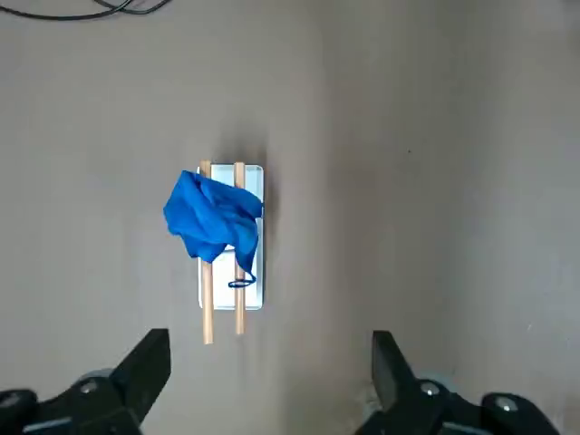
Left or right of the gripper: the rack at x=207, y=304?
Confirmed: left.
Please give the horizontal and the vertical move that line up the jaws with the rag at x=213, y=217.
85 millimetres to the left and 24 millimetres up, roughly.
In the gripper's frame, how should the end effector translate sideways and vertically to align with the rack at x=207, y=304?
The in-plane displacement from the gripper axis to the rack at x=207, y=304 amounts to 110 millimetres to the left and 100 millimetres down.
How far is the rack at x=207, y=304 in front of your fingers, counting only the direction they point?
About 308 millimetres.
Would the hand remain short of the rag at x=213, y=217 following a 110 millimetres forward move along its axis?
yes
